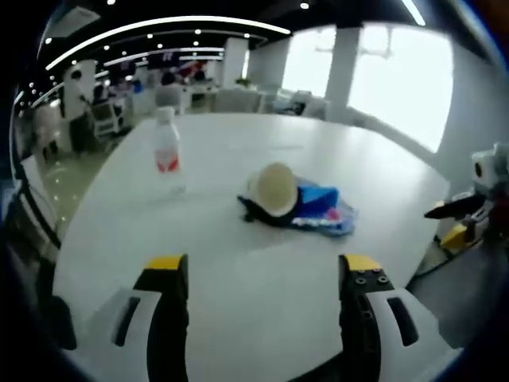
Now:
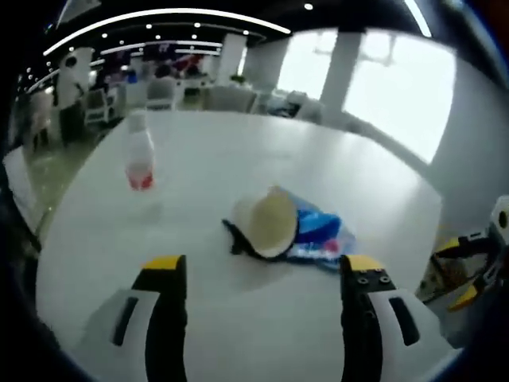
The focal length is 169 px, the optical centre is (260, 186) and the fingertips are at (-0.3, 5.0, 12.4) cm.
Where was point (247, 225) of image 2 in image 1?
[256, 192]
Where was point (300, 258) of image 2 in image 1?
[304, 225]
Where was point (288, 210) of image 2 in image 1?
[289, 176]
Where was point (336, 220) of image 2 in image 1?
[334, 191]
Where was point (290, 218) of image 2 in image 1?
[290, 182]
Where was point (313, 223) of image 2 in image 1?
[314, 194]
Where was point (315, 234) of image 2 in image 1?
[316, 204]
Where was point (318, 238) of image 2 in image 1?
[320, 208]
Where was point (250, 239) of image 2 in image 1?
[261, 203]
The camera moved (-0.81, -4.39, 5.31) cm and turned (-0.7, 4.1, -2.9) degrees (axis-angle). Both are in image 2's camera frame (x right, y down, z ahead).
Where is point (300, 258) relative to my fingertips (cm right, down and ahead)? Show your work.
Same point in image 1: (304, 225)
Lens distortion: too large to triangulate
Depth: about 24.8 cm
Right of the camera: about 6.3 cm
Down from the camera: about 11.5 cm
Offset = (right, down, depth) - fingertips = (6.3, 11.5, 24.8) - (-0.3, 5.0, 12.4) = (6.6, 6.5, 12.4) cm
Would closing now pinch that exact spot? no
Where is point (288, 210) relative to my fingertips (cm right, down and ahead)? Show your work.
Same point in image 1: (289, 176)
Lens distortion: small
Without the rotation = (289, 176) rotated by (0.7, -4.1, 2.9) degrees = (277, 175)
Shift in y = 175 - 210 = -35 px
Pixels from centre = 175 - 186 = -11 px
Depth = (focal length * move down - pixels from centre * move ahead) / shift = (169 * (-4.39) - (-11) * 5.31) / (-35) = (-741.91 - (-58.41)) / (-35) = -683.5 / (-35) = 19.5 cm
Right of the camera = (x - centre x) * depth / focal length = (288 - 260) * 19.5 / 169 = 3.2 cm
Down from the camera = (y - centre y) * depth / focal length = (210 - 186) * 19.5 / 169 = 2.8 cm
Offset = (right, down, depth) - fingertips = (3.2, 2.8, 19.5) - (-0.3, 5.0, 12.4) = (3.5, -2.2, 7.1) cm
Would closing now pinch that exact spot? no
